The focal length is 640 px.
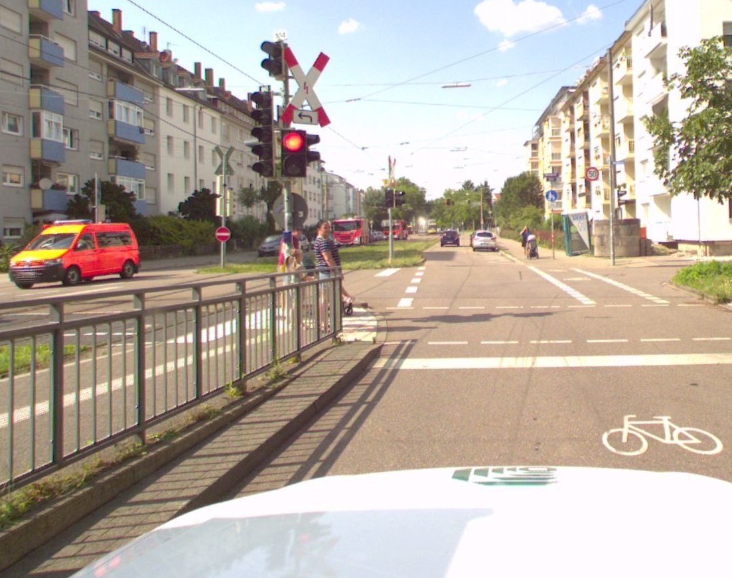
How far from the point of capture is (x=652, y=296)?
12956 millimetres

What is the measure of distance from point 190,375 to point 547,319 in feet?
21.6

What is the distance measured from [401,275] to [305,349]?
581 inches

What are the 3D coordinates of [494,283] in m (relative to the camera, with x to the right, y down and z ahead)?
(3.69, -0.14, 17.77)

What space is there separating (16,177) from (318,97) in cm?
3258

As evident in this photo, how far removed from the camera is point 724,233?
91.9 ft

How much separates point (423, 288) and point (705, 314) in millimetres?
7974

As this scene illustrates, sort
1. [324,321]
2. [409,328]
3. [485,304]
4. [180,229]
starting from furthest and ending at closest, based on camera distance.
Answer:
[180,229]
[485,304]
[409,328]
[324,321]

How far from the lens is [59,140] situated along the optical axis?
40.3 meters

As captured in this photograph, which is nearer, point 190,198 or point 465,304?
point 465,304

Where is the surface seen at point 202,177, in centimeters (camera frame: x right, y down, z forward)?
(-1474, -1059, 6476)

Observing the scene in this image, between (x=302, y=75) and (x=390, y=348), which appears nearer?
(x=390, y=348)

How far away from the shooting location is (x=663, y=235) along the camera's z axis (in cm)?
3320

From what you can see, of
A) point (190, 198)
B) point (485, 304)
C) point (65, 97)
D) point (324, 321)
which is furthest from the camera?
point (190, 198)

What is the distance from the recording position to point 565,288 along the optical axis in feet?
50.3

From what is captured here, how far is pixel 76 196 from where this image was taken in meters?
41.6

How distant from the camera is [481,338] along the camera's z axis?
28.5 ft

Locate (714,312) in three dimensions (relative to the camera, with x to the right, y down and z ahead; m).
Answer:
(5.85, 0.45, 9.96)

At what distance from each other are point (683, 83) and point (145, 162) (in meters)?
47.8

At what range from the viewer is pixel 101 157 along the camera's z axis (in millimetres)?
48541

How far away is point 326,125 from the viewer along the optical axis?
35.3ft

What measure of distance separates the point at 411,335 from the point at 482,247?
3774 centimetres
